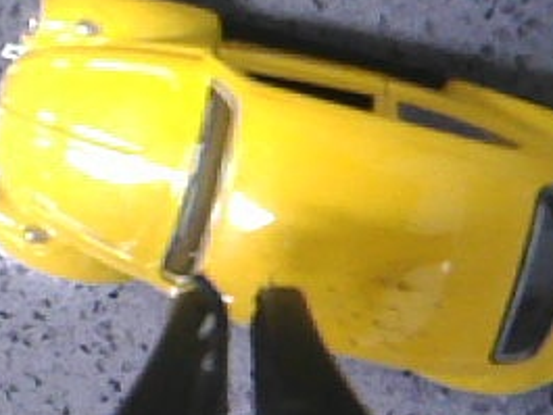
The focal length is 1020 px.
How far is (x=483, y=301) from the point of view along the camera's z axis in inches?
5.80

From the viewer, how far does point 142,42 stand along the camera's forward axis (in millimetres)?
154

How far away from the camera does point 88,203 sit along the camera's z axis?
155mm

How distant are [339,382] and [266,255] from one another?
0.167ft

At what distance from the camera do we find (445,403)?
188mm

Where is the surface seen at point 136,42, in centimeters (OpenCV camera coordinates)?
(-2.1, -2.5, 15.4)

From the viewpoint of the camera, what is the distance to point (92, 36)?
0.15m

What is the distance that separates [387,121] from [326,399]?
5.9cm

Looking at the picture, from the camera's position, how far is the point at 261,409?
9.6cm

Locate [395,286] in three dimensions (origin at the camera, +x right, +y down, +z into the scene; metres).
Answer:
(0.016, 0.011, 0.145)

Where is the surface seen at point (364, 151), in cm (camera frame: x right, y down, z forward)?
(1.2, -0.8, 14.2)

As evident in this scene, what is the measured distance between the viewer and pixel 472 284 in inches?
5.76

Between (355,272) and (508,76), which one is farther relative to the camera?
(508,76)

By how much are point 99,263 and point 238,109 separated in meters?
0.04

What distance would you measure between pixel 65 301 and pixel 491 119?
8.3 cm

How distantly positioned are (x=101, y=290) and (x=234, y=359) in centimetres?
2.7

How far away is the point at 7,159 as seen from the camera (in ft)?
0.52

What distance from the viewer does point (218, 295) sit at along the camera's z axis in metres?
0.14

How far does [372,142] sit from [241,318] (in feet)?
0.10

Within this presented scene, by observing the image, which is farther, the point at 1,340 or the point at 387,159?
the point at 1,340
